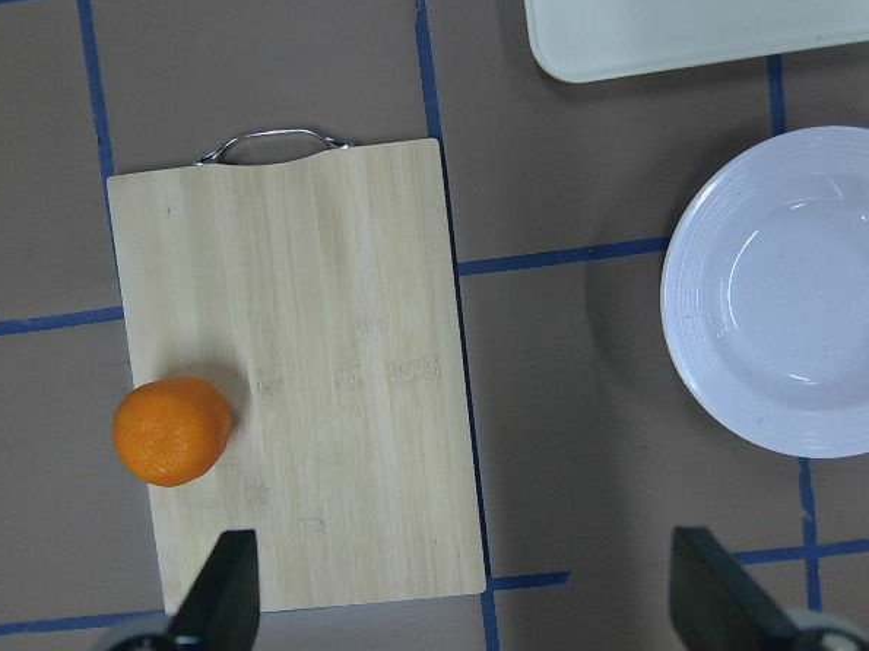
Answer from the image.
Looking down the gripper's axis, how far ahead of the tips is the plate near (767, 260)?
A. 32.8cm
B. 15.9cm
A

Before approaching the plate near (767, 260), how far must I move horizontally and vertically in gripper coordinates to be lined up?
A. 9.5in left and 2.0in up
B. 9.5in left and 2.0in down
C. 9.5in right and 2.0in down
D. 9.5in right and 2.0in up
D

